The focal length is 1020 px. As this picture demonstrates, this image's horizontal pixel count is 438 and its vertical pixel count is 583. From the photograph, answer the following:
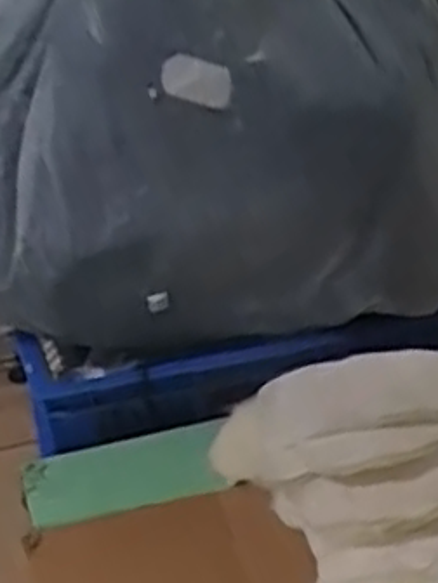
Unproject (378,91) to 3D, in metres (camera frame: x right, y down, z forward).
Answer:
(0.144, -0.179, 0.948)

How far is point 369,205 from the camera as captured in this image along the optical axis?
38.69 inches

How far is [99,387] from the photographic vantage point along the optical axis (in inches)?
41.61

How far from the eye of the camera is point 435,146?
97.5 cm

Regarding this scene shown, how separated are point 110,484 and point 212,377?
0.505 ft

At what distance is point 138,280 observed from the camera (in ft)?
3.32

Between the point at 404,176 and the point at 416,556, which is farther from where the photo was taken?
the point at 404,176

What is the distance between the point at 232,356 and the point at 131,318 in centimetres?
10.9

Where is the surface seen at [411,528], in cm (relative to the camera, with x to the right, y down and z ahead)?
(16.4, 20.3, 84.9)

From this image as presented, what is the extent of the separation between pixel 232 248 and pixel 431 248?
0.20 metres

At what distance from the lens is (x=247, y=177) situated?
3.095ft

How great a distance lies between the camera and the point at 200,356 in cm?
106.1

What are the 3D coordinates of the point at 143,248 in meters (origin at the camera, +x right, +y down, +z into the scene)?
(-0.070, -0.038, 0.979)

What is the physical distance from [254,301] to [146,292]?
0.348 feet

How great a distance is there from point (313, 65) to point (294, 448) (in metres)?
0.34

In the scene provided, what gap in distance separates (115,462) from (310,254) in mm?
295

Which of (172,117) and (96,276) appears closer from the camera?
(172,117)

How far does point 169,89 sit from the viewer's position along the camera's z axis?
0.92 metres

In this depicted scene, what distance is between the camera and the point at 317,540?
0.86 meters

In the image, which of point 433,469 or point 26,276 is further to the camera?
point 26,276

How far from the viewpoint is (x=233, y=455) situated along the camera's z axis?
3.238 ft
